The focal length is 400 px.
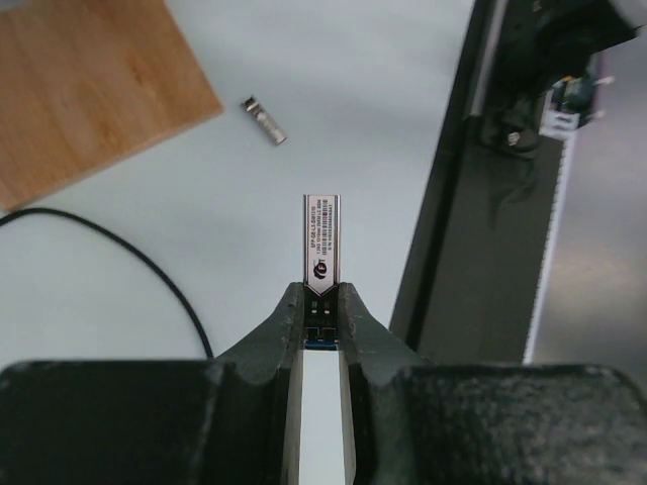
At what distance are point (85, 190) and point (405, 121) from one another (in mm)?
331

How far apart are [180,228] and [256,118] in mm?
136

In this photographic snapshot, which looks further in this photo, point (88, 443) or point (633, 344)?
point (633, 344)

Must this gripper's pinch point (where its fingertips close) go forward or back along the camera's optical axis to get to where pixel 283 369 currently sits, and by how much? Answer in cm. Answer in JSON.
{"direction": "back", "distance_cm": 7.6}

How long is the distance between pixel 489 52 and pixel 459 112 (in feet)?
0.252

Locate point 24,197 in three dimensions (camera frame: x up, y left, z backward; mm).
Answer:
(44, 275, -356)

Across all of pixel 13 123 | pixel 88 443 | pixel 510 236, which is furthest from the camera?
pixel 510 236

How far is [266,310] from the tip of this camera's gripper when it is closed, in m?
0.257

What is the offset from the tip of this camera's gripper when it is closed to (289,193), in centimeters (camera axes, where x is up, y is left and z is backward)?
(7.1, 3.7, -25.6)

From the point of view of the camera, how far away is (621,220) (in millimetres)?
456

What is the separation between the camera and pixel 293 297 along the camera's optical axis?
4.95 inches

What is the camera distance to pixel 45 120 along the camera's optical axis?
363mm

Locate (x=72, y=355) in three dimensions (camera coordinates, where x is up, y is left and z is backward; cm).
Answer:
(-10.1, 23.5, -36.0)

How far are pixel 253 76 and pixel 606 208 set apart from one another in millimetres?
425

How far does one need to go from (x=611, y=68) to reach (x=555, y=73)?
0.167 metres

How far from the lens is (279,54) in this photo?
41.3cm

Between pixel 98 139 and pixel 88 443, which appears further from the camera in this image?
pixel 98 139

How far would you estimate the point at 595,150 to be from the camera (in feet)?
1.504

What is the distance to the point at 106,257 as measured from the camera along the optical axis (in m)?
0.372

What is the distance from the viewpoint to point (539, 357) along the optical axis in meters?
0.430

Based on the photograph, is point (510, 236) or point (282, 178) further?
point (510, 236)

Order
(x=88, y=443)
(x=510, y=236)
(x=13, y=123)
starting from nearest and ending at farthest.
(x=88, y=443)
(x=13, y=123)
(x=510, y=236)

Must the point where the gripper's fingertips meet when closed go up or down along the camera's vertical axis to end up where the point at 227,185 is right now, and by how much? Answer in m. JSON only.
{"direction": "up", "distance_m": 0.078}

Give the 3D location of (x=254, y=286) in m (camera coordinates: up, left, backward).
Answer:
(-0.041, 0.073, -0.395)

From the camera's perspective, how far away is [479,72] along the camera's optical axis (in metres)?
0.438

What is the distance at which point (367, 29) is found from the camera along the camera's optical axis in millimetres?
430

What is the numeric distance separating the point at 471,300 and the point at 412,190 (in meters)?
0.134
